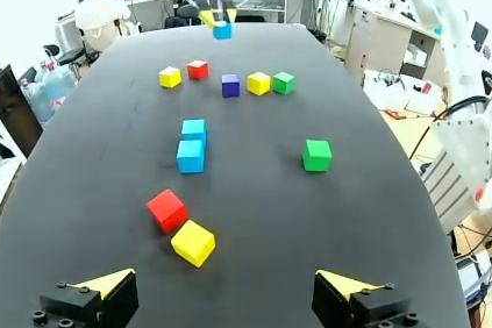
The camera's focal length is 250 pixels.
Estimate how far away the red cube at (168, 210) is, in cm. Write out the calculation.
True span ~ 3.2 cm
Endpoints: (156, 219), (181, 202)
Span in the image = sqrt((181 - 156)**2 + (219 - 202)**2) = 30 px
Depth = focal length * true span / span in the image = 250 * 3.2 / 30 = 26.7 cm
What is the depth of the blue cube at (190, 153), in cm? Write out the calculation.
True span ~ 4.2 cm
Endpoints: (190, 140), (190, 172)
Span in the image = 172 - 140 = 32 px
Depth = focal length * true span / span in the image = 250 * 4.2 / 32 = 32.8 cm
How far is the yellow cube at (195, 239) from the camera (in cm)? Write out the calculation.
True span ~ 3.4 cm
Endpoints: (183, 256), (204, 228)
Span in the image = sqrt((204 - 183)**2 + (256 - 228)**2) = 35 px
Depth = focal length * true span / span in the image = 250 * 3.4 / 35 = 24.3 cm
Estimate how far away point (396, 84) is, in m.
1.565
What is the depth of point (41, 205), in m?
0.294
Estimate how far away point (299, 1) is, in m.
2.185
